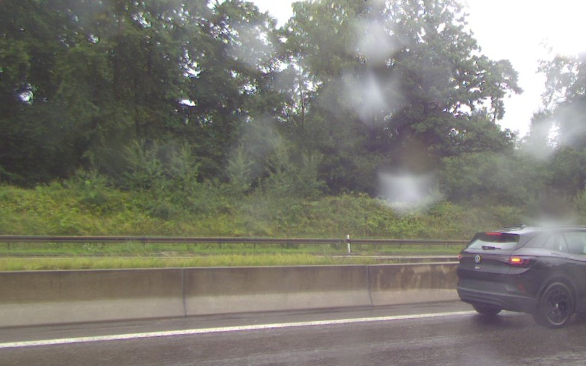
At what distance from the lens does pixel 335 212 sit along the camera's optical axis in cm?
4029

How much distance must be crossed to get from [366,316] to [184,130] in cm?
3906

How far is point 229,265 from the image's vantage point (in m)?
10.1

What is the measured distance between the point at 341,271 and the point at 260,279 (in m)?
1.64

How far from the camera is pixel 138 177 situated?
36.9m

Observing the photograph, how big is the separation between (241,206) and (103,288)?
28.9 metres

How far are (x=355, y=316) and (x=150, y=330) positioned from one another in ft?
10.5

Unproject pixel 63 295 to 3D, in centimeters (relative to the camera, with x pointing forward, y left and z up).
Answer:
(915, 338, -163)

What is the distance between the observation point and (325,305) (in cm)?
1054

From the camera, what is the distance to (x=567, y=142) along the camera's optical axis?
220ft

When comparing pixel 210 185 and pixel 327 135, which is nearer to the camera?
pixel 210 185

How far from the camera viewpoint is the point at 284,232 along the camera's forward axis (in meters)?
37.8

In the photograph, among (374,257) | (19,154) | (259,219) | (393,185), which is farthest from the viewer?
(393,185)

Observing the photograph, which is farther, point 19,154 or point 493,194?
point 493,194

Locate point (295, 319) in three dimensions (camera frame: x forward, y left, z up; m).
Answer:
(10.28, -0.06, -2.35)

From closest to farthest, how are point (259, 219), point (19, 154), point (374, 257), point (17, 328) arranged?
point (17, 328) → point (374, 257) → point (259, 219) → point (19, 154)

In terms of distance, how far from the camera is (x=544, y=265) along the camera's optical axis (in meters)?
5.83

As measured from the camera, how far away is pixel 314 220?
3958 centimetres

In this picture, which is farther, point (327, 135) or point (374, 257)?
point (327, 135)

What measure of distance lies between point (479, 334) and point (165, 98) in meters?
49.5

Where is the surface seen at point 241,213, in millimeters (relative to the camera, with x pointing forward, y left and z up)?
(37885, 3218, -1921)

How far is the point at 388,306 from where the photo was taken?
36.0 ft

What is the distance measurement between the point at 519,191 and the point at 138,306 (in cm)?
5490
